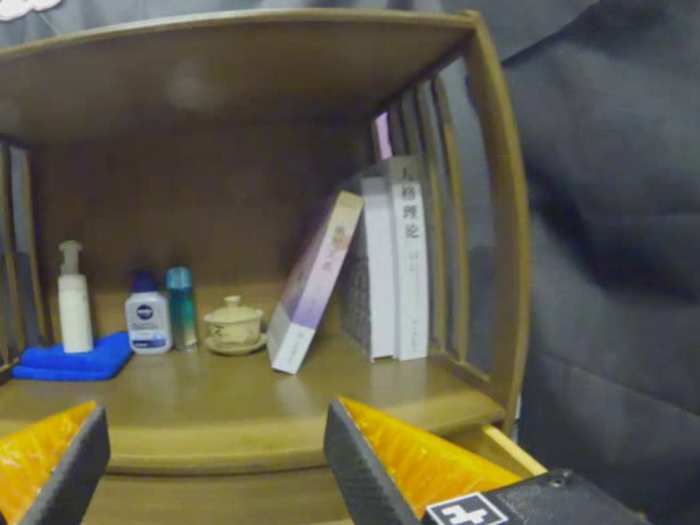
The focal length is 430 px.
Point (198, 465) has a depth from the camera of 28.9 centimeters.
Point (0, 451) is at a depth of 7.9 centimeters.
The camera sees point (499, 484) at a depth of 9.2 centimeters.
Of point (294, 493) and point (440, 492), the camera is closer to point (440, 492).
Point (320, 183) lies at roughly 62.7 centimeters from the camera.
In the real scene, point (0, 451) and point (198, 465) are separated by 24.3 centimeters, point to point.
